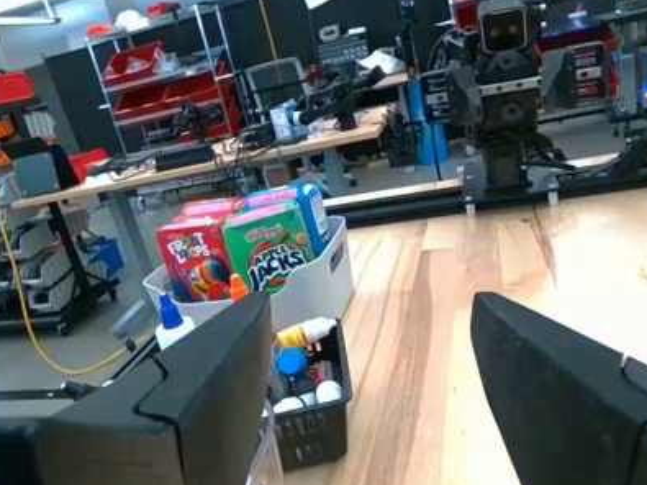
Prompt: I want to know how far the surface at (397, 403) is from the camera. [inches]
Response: About 15.6 in

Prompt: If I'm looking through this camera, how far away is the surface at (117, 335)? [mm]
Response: About 2726 mm

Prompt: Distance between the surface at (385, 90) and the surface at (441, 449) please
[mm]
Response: About 3400 mm

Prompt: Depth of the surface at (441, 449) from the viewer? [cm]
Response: About 34.2 cm

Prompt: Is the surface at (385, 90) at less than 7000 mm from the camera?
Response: Yep

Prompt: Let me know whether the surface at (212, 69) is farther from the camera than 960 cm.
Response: Nope

